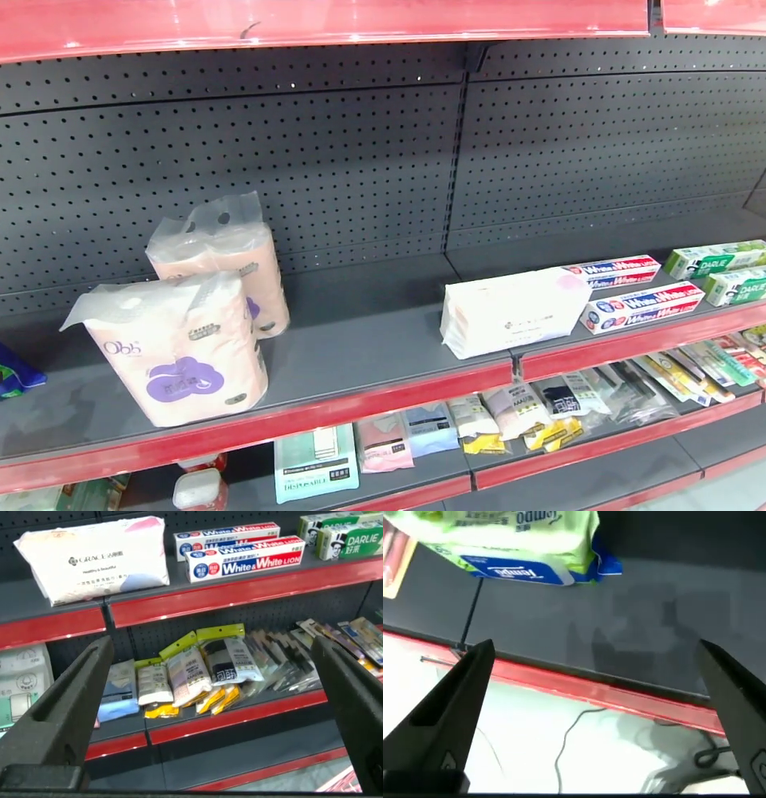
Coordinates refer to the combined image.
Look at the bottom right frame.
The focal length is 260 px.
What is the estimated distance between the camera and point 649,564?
281mm

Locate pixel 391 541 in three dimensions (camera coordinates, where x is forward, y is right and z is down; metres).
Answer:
(0.372, -0.260, -0.160)

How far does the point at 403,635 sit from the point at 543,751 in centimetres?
88.6

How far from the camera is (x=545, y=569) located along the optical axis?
0.814 ft

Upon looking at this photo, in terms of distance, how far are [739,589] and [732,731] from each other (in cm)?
21.0

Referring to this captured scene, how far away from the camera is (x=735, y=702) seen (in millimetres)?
92

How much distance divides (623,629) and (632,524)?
0.407ft

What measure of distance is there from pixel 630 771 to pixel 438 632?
0.907 meters

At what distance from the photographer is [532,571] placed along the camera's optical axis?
0.260 metres

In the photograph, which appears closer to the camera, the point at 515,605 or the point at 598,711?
the point at 515,605

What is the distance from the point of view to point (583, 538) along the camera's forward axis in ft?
0.661

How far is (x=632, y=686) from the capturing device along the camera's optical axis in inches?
10.30

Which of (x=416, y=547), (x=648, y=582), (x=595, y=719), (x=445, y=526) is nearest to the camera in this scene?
(x=445, y=526)

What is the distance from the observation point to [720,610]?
0.252m

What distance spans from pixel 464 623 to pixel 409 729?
26.9cm

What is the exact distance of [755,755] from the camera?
0.270 feet

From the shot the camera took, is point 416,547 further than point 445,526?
Yes

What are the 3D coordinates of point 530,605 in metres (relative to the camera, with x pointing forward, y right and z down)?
(0.307, -0.052, -0.057)

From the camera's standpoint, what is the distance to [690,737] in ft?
3.162

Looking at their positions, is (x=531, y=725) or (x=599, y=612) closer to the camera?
(x=599, y=612)

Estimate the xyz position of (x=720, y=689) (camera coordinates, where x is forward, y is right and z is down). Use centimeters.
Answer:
(10.3, 5.8, 1.4)

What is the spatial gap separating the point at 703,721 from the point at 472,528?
0.275m

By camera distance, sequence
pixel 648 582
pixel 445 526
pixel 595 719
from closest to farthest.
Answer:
pixel 445 526
pixel 648 582
pixel 595 719
